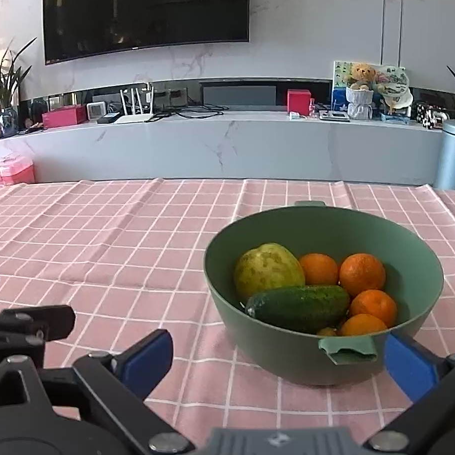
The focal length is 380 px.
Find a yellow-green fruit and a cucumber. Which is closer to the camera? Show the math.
Yellow-green fruit: at (269, 269), depth ≈ 31.7 cm
Cucumber: at (299, 306), depth ≈ 25.7 cm
Compare the depths: 25.7 < 31.7
Closer: cucumber
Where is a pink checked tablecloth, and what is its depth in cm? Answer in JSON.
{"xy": [111, 249], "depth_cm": 46.1}
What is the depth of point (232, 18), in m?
1.61
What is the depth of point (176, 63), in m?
1.81
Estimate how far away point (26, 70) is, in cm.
174.2
